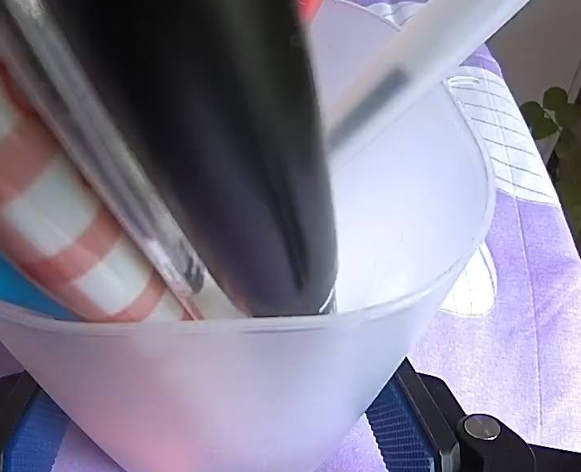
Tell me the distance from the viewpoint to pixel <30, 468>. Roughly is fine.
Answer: Approx. 7 centimetres
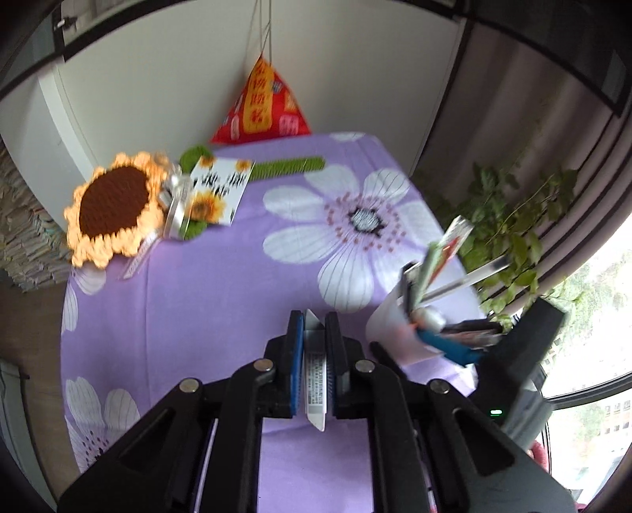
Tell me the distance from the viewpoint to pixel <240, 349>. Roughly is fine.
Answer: Approx. 22 centimetres
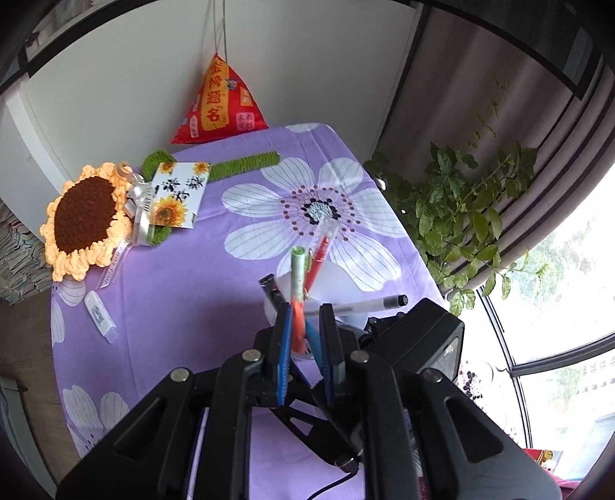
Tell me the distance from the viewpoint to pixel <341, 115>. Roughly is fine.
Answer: Approx. 65 centimetres
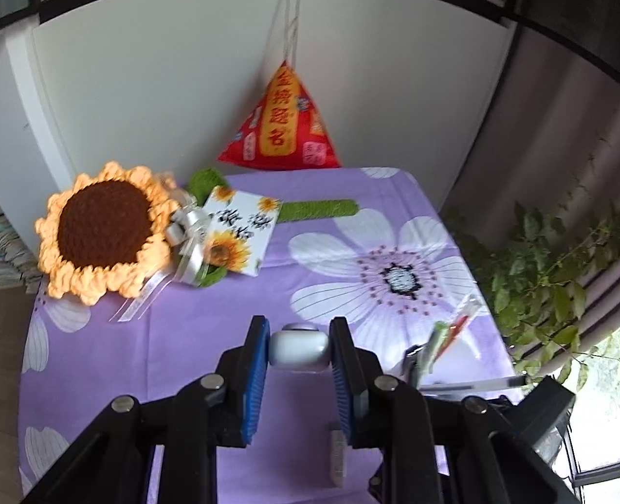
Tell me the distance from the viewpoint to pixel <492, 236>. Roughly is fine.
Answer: Approx. 77 centimetres
